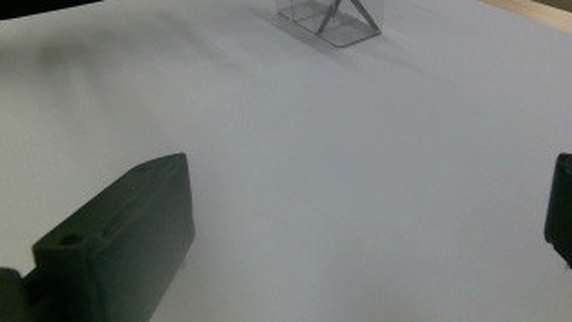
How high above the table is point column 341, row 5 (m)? About 0.042 metres
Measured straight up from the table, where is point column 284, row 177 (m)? About 0.000 metres
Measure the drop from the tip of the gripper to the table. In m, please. About 0.099 metres
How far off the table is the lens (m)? About 0.176 metres
